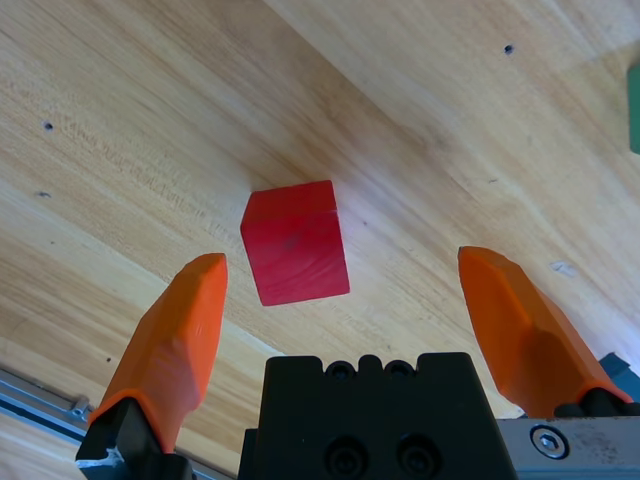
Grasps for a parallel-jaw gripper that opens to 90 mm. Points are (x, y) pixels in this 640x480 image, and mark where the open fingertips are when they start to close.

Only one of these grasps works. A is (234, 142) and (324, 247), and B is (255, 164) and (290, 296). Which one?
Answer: B

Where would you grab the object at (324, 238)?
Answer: [[234, 241], [362, 221]]

